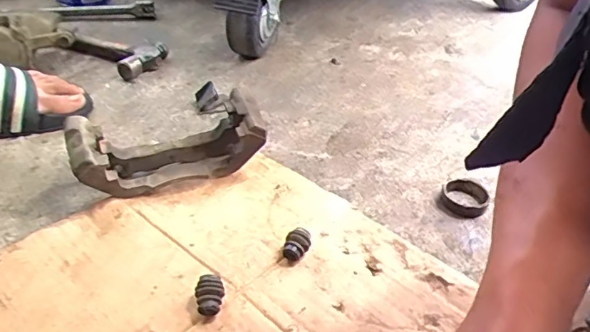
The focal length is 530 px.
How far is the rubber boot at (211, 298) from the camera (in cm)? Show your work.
Opposite edges: (209, 274), (209, 317)
Real size: about 3.4 cm
Apparent size = 317 - 274 = 43 px
Distance = focal length * real size / apparent size = 530 * 3.4 / 43 = 41.9 cm
